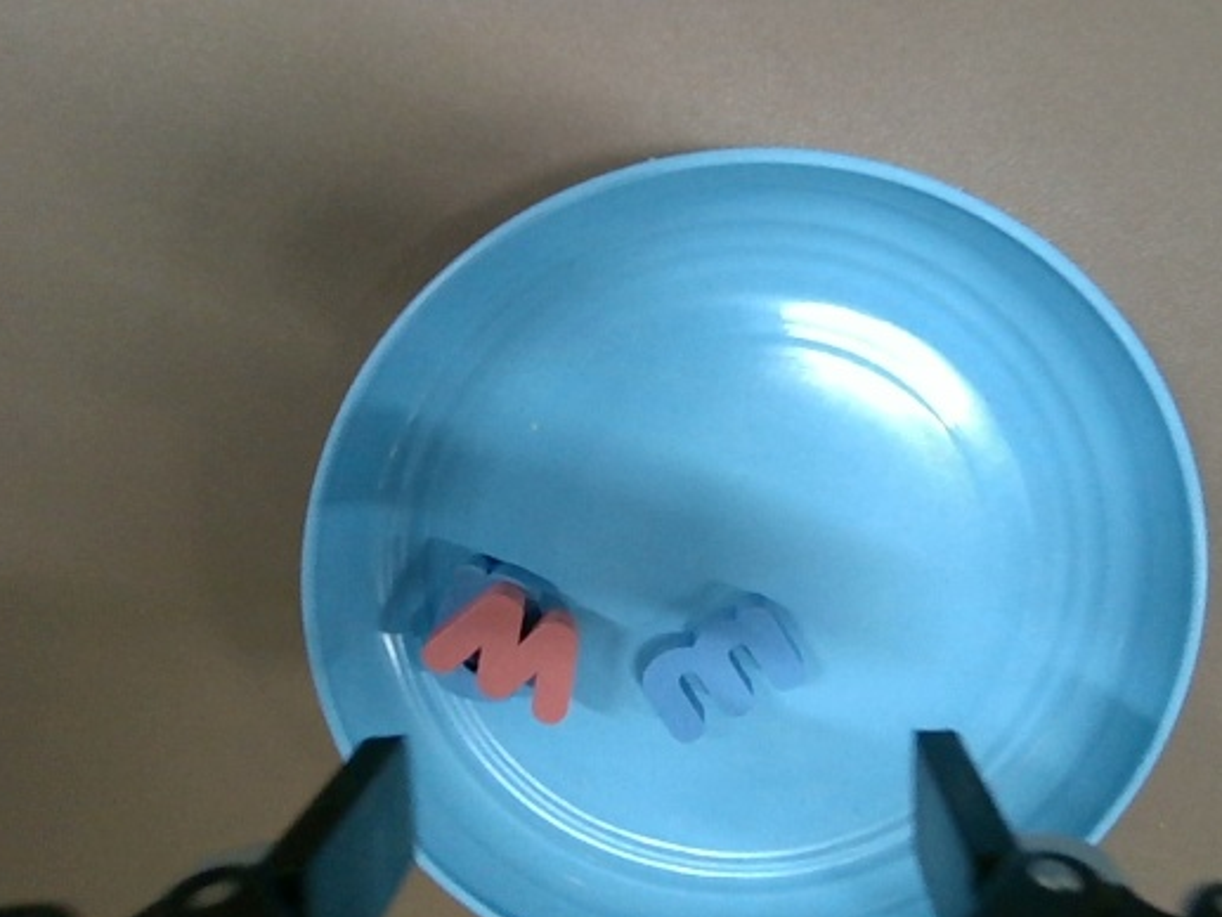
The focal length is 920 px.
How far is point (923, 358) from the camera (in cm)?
20.7
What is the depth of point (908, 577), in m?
0.218
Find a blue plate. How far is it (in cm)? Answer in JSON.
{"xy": [1041, 388], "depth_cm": 20.4}
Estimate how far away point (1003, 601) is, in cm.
21.9
